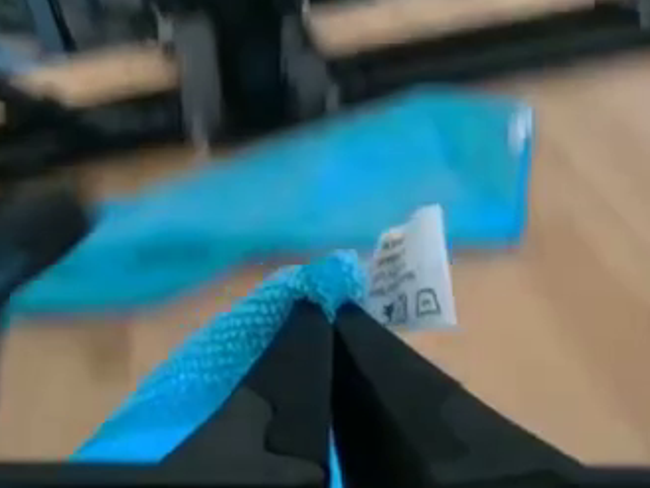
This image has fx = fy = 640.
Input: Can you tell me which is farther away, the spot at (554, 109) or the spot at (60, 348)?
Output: the spot at (554, 109)
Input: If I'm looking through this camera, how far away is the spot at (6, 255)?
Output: about 6.9 inches
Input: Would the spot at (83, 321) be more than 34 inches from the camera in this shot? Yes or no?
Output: no
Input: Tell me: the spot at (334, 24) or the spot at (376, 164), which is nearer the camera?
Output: the spot at (376, 164)
